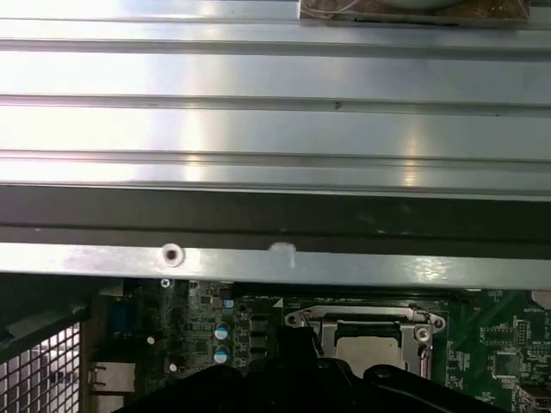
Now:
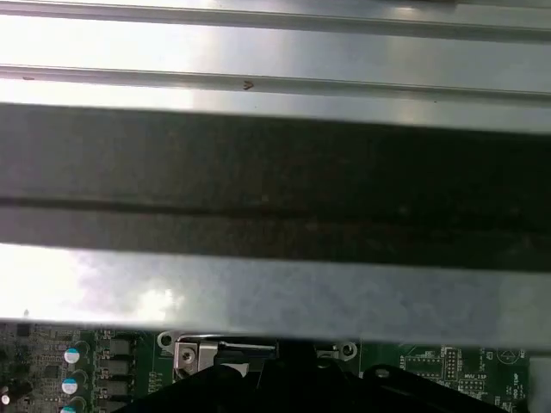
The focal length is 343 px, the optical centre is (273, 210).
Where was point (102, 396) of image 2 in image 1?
[240, 364]
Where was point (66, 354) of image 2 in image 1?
[216, 332]
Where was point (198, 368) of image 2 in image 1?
[322, 341]
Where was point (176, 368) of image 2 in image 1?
hidden
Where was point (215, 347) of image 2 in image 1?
[335, 324]
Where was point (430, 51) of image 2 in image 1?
[494, 72]
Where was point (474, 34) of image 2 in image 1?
[533, 56]
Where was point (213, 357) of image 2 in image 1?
[334, 333]
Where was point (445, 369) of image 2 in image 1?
[517, 337]
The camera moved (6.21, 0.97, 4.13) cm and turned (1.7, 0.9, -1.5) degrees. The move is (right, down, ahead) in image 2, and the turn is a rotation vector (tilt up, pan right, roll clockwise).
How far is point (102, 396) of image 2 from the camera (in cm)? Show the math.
Match in image 1: (240, 364)
Lens distortion: small
Without the rotation = (240, 364) rotated by (-1.7, -0.9, 1.5) degrees = (230, 376)
Disparity in x = 230 − 102 = 128 px
Pixels from centre = 230 − 273 = -43 px
Depth = (focal length × move right − pixels from centre × move ahead) ÷ disparity = (343 × 6.21 − (-43) × 4.13) ÷ 128 = (2130.03 − (-177.59)) ÷ 128 = 2307.62 ÷ 128 = 18.0 cm
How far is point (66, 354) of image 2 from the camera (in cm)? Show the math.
Match in image 1: (216, 332)
Lens distortion: small
Without the rotation = (216, 332) rotated by (-1.7, -0.9, 1.5) degrees = (206, 342)
Disparity in x = 206 − 66 = 140 px
Pixels from centre = 206 − 273 = -67 px
Depth = (focal length × move right − pixels from centre × move ahead) ÷ disparity = (343 × 6.21 − (-67) × 4.13) ÷ 140 = (2130.03 − (-276.71)) ÷ 140 = 2406.74 ÷ 140 = 17.2 cm
